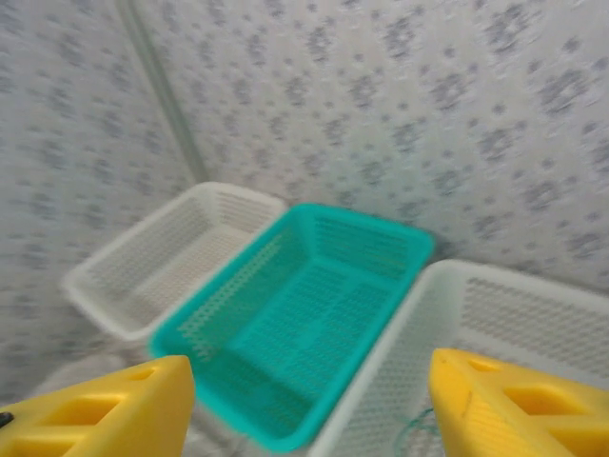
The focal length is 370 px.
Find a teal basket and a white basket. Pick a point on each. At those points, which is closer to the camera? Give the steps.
Teal basket: at (276, 337), depth ≈ 57.3 cm
White basket: at (131, 283), depth ≈ 72.2 cm
Comparison: 57.3 < 72.2
Closer to the camera: teal basket
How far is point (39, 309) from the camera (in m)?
0.639
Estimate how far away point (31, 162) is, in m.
0.587
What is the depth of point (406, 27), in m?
0.427
